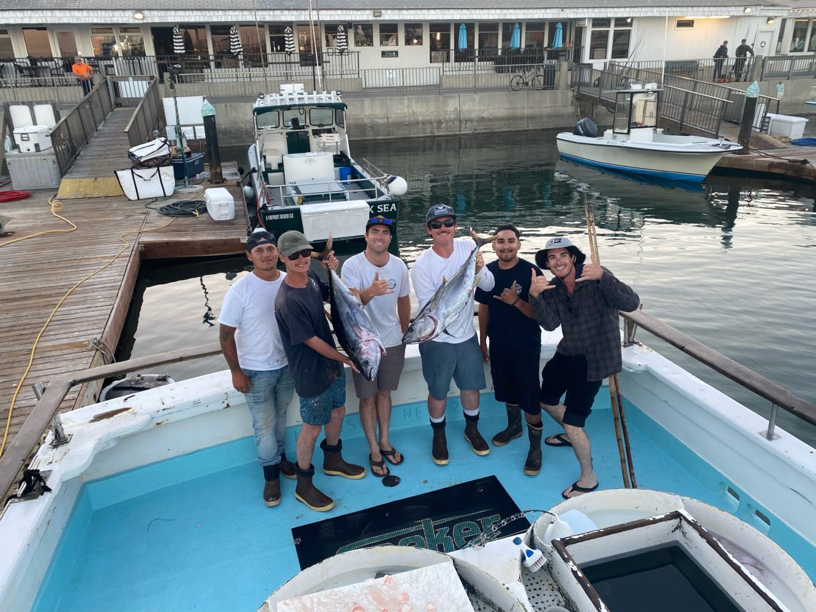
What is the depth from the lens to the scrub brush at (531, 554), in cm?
217.0
